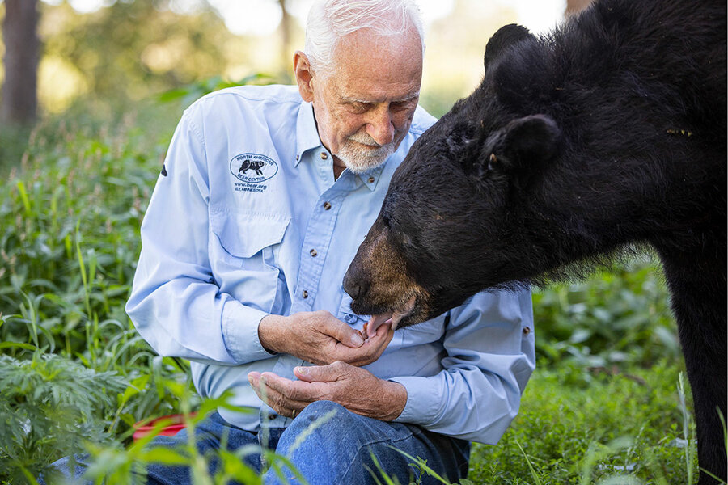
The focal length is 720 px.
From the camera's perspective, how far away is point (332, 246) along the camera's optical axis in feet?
10.1

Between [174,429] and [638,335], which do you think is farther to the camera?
[638,335]

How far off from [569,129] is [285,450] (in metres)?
1.52

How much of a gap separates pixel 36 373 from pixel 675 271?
253cm

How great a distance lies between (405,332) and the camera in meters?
3.05

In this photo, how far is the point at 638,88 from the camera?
2559 mm

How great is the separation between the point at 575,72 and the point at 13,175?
4.27 m

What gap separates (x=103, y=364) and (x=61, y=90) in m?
20.5

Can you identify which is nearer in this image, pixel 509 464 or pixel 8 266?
pixel 509 464

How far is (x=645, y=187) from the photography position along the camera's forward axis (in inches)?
101

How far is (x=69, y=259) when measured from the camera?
4742mm

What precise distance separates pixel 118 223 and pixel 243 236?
2.49m

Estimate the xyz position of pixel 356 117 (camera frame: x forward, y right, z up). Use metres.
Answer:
(3.01, -0.03, 0.52)

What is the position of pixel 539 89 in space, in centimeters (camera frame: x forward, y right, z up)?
(267, 66, 57)

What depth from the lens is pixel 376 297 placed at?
9.63 feet

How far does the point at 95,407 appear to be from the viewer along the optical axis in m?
3.25

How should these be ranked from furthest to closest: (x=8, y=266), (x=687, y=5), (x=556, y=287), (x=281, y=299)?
(x=556, y=287) → (x=8, y=266) → (x=281, y=299) → (x=687, y=5)

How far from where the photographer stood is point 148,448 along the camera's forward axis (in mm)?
2721

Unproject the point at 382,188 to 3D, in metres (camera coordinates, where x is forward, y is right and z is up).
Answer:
(3.16, 0.08, 0.24)

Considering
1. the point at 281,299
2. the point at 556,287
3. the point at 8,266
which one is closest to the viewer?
the point at 281,299

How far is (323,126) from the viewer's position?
3146mm

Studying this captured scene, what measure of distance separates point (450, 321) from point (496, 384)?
331mm

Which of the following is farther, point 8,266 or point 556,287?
point 556,287
